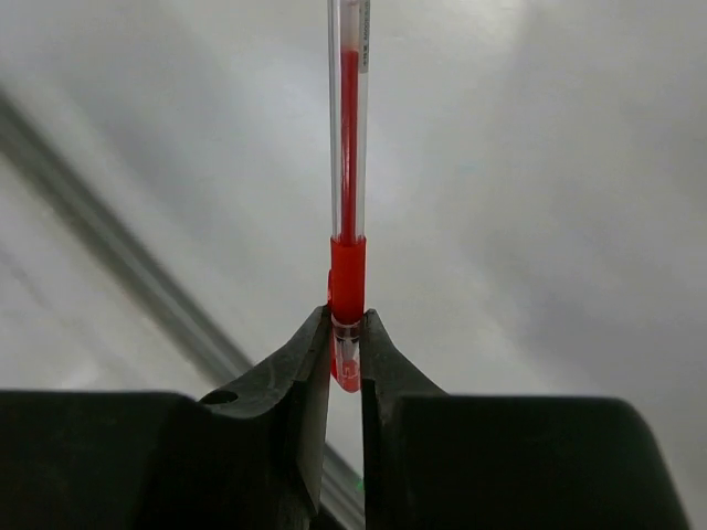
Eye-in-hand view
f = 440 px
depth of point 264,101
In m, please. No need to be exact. 0.28 m.
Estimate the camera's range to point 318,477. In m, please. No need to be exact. 0.11 m.
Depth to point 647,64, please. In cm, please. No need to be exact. 19 cm.
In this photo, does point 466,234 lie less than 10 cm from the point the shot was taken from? No.
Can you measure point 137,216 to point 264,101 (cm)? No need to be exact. 18 cm.
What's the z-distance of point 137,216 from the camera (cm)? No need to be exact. 38 cm.
